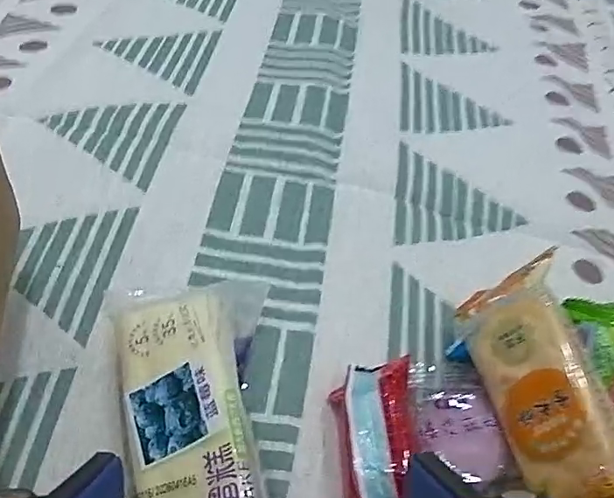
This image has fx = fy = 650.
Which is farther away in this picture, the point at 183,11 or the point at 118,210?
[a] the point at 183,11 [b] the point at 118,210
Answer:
[a]
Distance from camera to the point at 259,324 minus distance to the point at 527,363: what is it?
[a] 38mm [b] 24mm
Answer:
[a]
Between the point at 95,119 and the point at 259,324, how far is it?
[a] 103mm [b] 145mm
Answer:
[b]
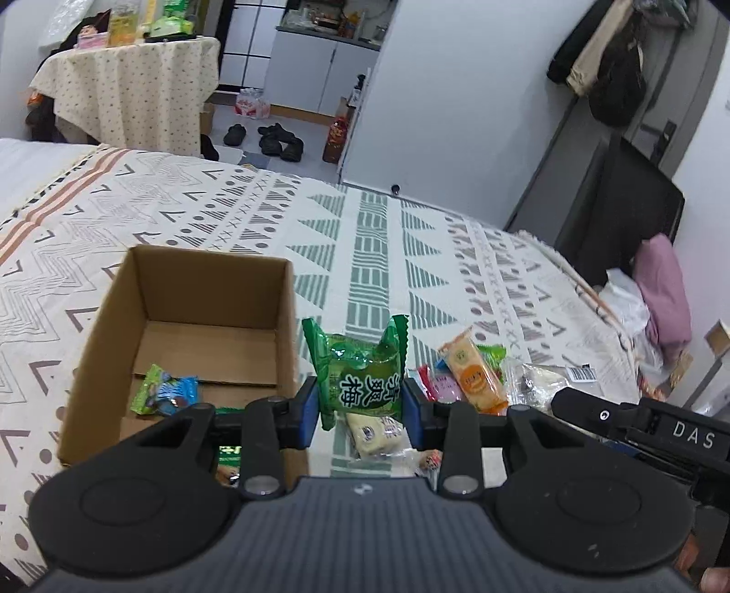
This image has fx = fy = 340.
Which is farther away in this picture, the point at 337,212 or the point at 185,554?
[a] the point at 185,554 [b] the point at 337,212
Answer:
[b]
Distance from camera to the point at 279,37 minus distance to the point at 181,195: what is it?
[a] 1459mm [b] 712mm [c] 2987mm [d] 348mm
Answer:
[a]
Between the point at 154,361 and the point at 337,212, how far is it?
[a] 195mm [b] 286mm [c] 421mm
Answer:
[c]
